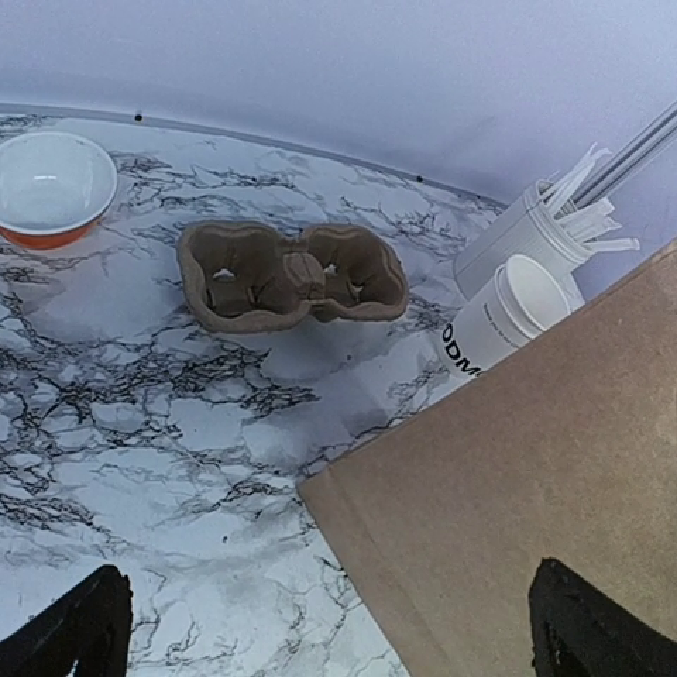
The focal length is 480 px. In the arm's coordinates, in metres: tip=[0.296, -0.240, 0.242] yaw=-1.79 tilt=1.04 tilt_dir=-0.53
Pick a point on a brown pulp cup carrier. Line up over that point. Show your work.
Brown pulp cup carrier: at (251, 278)
Going straight down, the gripper lands at: (166, 593)
Offset right in the image ≈ 0.041 m
Offset up in the image ≈ 0.261 m
Image right, in the arm's axes = (cos(yaw), sin(yaw)) = (cos(-1.79), sin(-1.79)) = (-0.217, -0.976)
Image up, in the arm's axes = (-sin(yaw), cos(yaw)) = (0.976, -0.217)
Move = offset right × image right + offset up × image up = 0.041 × (-0.217, -0.976) + 0.261 × (0.976, -0.217) = (0.246, -0.097) m
New position = tip + move = (0.296, -0.240) + (0.246, -0.097) = (0.542, -0.337) m
Length of the move = √(0.246² + (-0.097)²) = 0.264 m
Lined up before the move (within 0.02 m)? 0.264 ≥ 0.02, so no
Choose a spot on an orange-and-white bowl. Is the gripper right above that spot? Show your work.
Orange-and-white bowl: at (44, 184)
Going straight down, the gripper lands at: (166, 593)
Offset right in the image ≈ -0.159 m
Offset up in the image ≈ 0.296 m
Image right, in the arm's axes = (cos(yaw), sin(yaw)) = (cos(-1.79), sin(-1.79)) = (-0.217, -0.976)
Image up, in the arm's axes = (-sin(yaw), cos(yaw)) = (0.976, -0.217)
Move = offset right × image right + offset up × image up = -0.159 × (-0.217, -0.976) + 0.296 × (0.976, -0.217) = (0.323, 0.091) m
New position = tip + move = (0.296, -0.240) + (0.323, 0.091) = (0.619, -0.149) m
Length of the move = √(0.323² + 0.091²) = 0.336 m
Lined up (within 0.02 m)? 0.336 ≥ 0.02, so no
